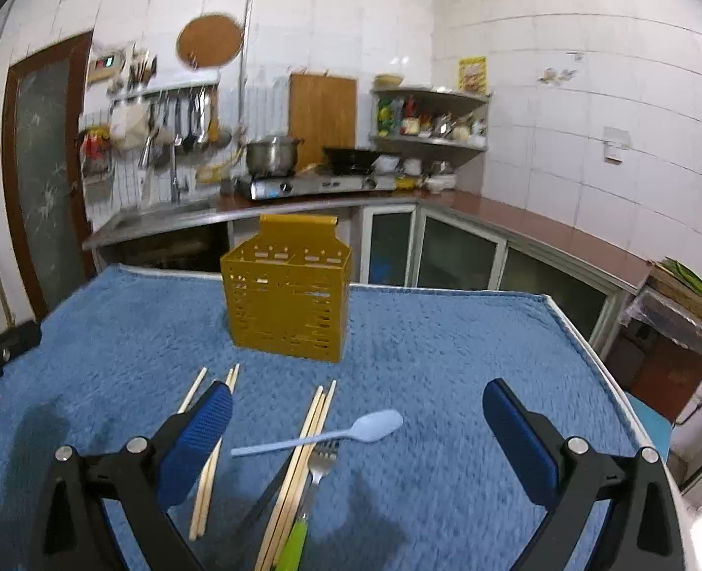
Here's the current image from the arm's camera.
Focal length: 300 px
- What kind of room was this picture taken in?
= It was taken in a kitchen with white tiled walls.
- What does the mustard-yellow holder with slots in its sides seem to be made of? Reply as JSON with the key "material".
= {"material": "plastic"}
- Which lies at a shorter distance from the camera: the light blue spoon at (350, 435) or the green-handled fork at (306, 506)?
= green-handled fork
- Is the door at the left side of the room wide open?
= No, the door looks closed.
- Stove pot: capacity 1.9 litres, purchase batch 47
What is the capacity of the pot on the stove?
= The pot's capacity is 1.9 litres.
